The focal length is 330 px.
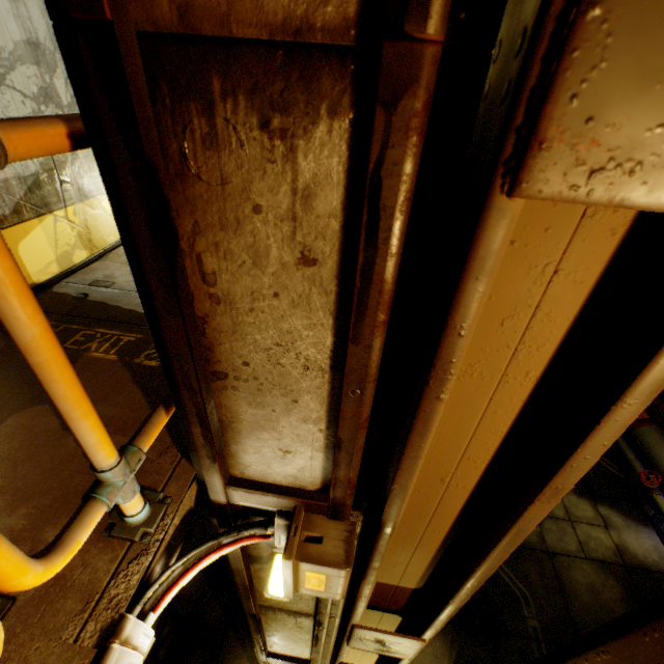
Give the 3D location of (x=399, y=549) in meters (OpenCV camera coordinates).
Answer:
(0.35, 1.13, 1.73)

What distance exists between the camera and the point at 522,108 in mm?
486

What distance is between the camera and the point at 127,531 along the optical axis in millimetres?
1264

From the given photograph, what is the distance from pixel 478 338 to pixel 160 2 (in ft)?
3.14

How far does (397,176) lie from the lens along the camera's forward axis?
58 cm

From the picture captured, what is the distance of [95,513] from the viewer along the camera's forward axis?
1.05 meters

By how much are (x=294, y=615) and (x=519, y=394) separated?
2.44 meters

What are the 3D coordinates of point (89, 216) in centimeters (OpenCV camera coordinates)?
(-227, -108, 311)

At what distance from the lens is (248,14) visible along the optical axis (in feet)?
1.73

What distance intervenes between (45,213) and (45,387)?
265 cm

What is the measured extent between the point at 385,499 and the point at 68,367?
1.07 metres

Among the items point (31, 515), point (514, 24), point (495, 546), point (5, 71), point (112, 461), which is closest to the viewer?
point (514, 24)

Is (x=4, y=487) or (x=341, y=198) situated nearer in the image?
(x=341, y=198)

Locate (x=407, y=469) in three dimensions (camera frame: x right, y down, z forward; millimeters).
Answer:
(235, 430, 1038)

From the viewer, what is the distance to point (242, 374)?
101 cm

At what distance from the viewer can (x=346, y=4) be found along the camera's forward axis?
0.50 m

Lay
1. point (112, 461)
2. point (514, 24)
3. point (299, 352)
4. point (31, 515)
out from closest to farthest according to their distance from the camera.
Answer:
point (514, 24)
point (299, 352)
point (112, 461)
point (31, 515)

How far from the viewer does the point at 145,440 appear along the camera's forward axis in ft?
4.14

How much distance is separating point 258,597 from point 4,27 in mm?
4209

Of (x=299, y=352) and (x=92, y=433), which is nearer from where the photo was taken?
(x=299, y=352)

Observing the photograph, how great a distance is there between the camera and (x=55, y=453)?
153 cm

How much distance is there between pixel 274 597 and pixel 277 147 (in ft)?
6.29

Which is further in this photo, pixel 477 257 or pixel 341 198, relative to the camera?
pixel 341 198
